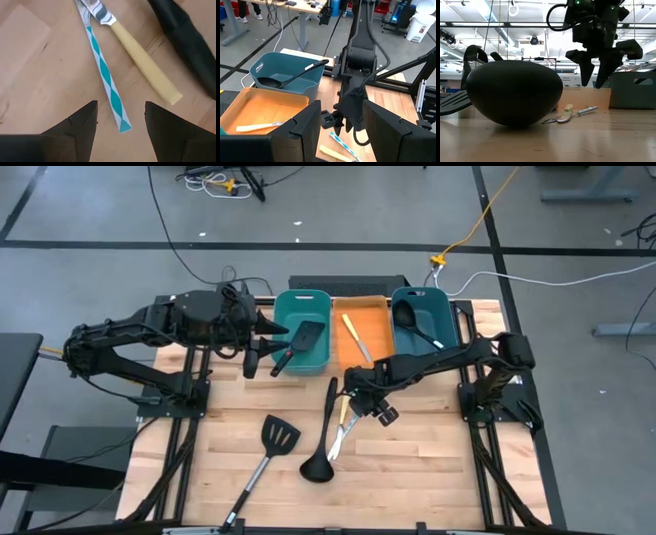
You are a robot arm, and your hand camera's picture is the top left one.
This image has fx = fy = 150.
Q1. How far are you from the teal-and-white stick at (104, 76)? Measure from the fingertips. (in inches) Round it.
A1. 2 inches

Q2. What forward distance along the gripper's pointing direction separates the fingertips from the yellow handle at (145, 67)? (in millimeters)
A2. 59 millimeters

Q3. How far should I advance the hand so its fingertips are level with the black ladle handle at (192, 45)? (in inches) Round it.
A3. 2 inches

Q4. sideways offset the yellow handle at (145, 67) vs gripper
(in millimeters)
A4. right: 28 millimeters

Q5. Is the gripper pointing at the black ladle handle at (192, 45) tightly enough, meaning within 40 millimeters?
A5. no

